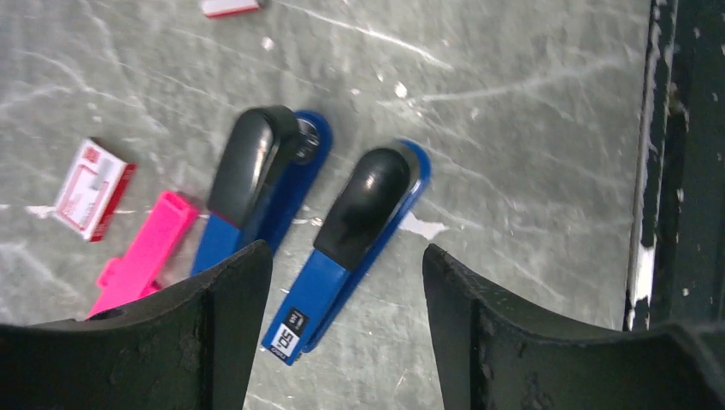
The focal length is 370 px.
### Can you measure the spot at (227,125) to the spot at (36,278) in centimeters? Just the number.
21.0

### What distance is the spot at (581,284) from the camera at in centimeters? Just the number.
21.4

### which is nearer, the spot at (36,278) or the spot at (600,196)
spot at (600,196)

